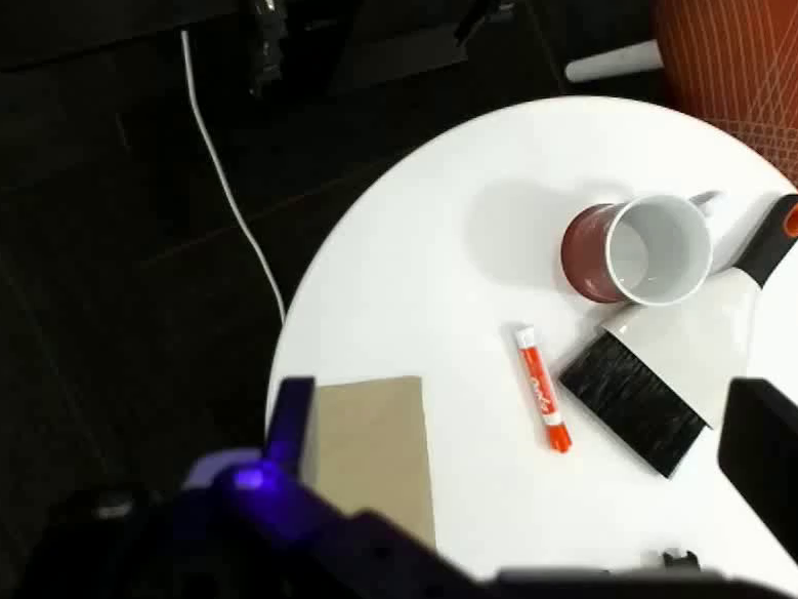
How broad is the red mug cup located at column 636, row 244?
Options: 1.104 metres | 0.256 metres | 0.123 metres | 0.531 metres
0.123 metres
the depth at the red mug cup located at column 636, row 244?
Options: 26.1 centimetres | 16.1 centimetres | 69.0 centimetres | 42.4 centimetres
69.0 centimetres
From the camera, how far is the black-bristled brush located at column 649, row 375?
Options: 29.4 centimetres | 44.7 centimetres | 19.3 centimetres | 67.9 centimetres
67.9 centimetres
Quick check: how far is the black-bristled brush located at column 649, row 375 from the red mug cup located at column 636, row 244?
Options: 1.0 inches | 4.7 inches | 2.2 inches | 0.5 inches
4.7 inches
